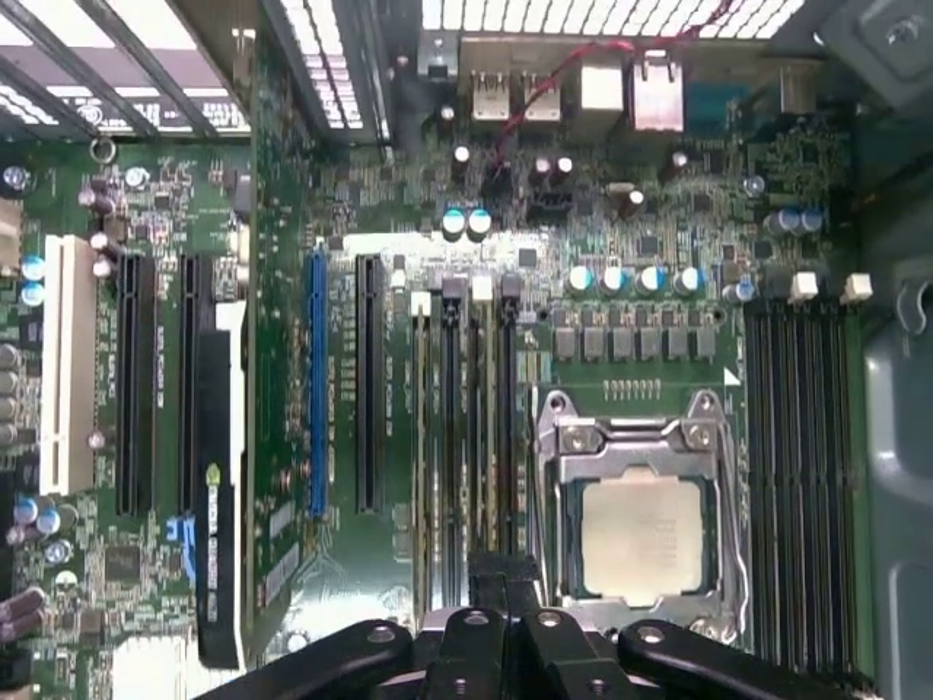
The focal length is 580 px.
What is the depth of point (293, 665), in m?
0.093
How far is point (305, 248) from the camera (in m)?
0.189
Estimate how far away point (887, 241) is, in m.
0.208
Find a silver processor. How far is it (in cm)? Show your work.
Pixel: (636, 537)
Edges: (642, 468), (642, 605)
Size in the image = 605 - 468 = 137 px
Real size: about 4.8 cm
Depth = focal length * real size / size in the image = 580 * 4.8 / 137 = 20.3 cm
